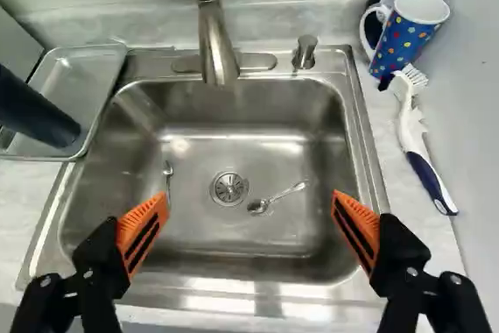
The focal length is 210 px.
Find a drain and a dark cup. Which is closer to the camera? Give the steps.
Drain: pixel (228, 188), depth ~ 61.0 cm
Dark cup: pixel (15, 109), depth ~ 33.9 cm
Compare the depths: 33.9 < 61.0
Answer: dark cup
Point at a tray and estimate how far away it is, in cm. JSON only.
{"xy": [75, 78], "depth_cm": 54.2}
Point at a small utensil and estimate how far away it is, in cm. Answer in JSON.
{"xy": [258, 206], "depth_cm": 57.8}
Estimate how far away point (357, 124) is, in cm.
42.3
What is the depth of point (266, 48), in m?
0.53
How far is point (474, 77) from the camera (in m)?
0.30
